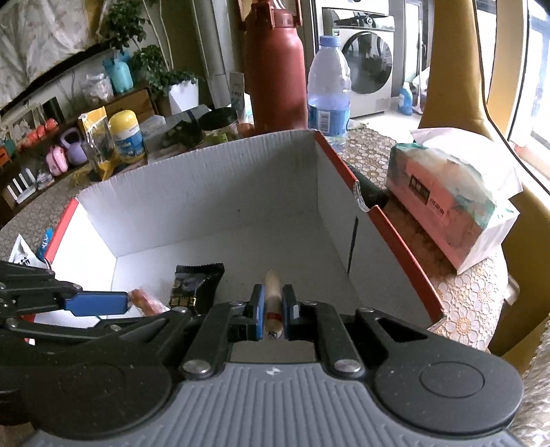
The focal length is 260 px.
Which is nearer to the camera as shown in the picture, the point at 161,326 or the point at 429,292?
the point at 161,326

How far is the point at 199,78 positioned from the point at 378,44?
49.89 inches

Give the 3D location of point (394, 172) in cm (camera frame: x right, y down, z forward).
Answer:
(15.1, -7.0, 28.8)

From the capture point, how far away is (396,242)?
0.457 ft

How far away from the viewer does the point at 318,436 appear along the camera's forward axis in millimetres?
35

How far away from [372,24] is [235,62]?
38.52 inches

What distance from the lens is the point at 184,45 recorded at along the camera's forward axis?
4.302 feet

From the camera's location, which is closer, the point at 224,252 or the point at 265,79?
the point at 224,252

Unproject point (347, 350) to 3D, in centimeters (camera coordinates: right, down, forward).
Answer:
(2.0, 3.1, 6.0)

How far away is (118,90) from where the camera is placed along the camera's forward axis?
1266 mm

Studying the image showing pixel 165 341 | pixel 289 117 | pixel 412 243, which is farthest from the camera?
pixel 289 117

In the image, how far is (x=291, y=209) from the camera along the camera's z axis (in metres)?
0.301

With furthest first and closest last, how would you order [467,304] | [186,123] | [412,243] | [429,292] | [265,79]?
[186,123] > [265,79] > [412,243] > [467,304] > [429,292]

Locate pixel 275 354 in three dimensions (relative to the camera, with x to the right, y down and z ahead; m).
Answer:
(0.003, 0.105, 0.199)

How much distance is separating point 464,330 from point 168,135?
0.574 meters

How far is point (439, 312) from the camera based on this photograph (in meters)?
0.103

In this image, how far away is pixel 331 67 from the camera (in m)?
0.309

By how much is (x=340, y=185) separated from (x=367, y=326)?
0.151 m

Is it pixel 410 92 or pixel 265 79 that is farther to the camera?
pixel 410 92

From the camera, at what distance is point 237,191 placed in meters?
0.272

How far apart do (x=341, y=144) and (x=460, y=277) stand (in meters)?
0.270

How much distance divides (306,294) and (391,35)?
2024mm

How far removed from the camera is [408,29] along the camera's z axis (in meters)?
1.411
